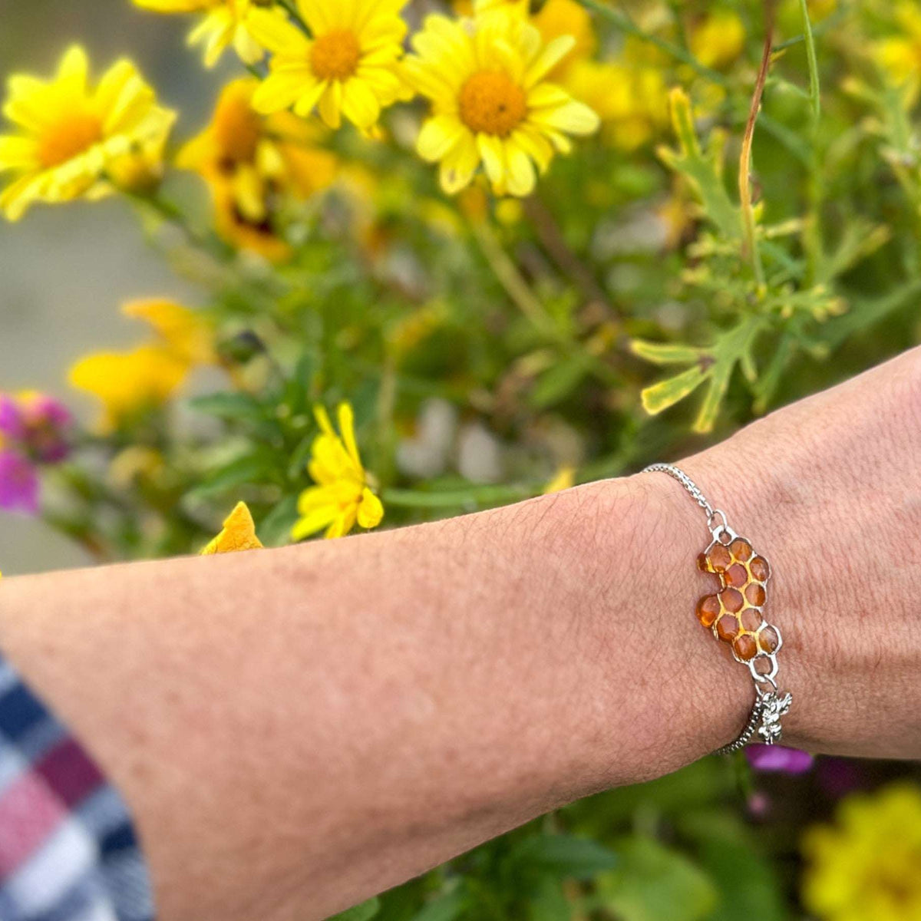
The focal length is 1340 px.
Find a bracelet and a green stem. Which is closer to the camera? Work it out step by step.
Bracelet: at (738, 615), depth ~ 29.4 cm
Green stem: at (457, 496), depth ~ 32.9 cm
Compare the depths: 29.4 < 32.9
Answer: bracelet
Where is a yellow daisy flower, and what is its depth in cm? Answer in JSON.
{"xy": [493, 101], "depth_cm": 31.4}
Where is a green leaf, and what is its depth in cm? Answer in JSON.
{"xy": [701, 169], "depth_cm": 31.6}
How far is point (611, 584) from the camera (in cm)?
29.0
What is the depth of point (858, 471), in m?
0.309
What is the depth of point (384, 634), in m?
0.263
